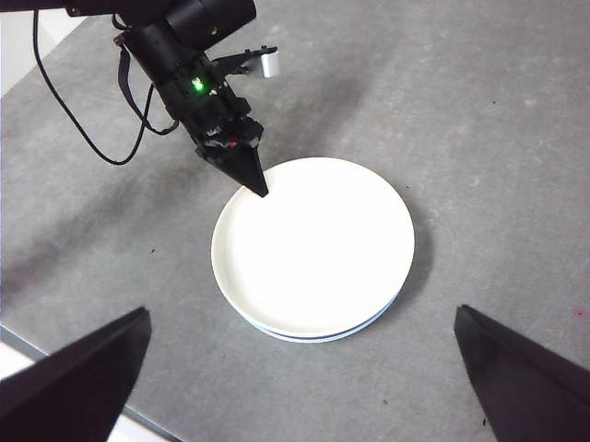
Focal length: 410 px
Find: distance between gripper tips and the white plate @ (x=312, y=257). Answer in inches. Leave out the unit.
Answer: 12.5
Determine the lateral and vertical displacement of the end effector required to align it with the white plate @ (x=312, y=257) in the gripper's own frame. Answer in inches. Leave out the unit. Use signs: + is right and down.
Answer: 0.4, 4.9
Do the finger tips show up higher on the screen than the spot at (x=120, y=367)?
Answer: yes
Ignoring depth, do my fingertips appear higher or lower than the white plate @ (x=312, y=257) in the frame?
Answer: lower
